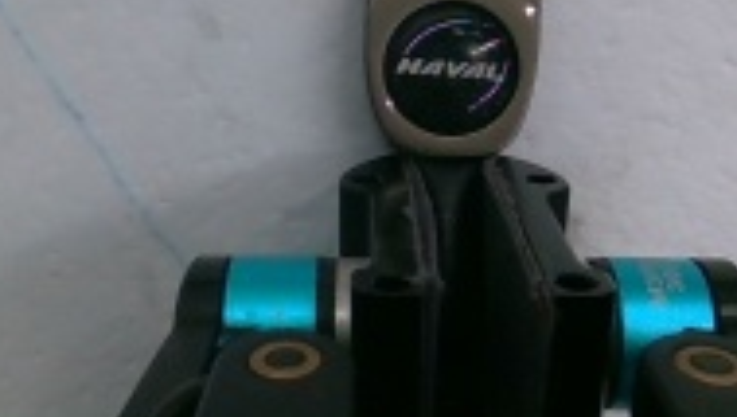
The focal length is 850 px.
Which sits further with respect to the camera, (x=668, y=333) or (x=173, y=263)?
(x=173, y=263)

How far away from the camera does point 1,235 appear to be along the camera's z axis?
0.335 feet

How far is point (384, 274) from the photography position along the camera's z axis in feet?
0.246

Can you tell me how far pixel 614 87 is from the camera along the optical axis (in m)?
0.112

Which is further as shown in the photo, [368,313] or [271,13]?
[271,13]

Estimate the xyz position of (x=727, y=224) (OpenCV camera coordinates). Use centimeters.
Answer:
(4.9, 0.2, 11.6)

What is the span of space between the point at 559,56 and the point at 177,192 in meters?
0.052

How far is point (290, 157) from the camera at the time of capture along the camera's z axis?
0.349ft

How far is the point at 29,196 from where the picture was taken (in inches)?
4.01

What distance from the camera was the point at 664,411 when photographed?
67mm

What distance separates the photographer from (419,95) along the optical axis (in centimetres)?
8.3

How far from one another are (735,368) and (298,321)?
0.038 metres

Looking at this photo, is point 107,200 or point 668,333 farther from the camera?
point 107,200

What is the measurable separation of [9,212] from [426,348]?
0.057 meters

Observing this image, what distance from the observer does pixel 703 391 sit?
68mm

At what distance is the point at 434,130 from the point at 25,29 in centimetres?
5.2

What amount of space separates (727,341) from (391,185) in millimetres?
34

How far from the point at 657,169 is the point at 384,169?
0.150ft

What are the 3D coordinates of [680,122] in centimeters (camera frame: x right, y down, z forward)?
(4.2, -1.2, 11.4)

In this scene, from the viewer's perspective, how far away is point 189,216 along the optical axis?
105 mm

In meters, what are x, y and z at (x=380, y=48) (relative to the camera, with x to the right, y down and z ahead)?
(0.001, -0.016, 0.082)
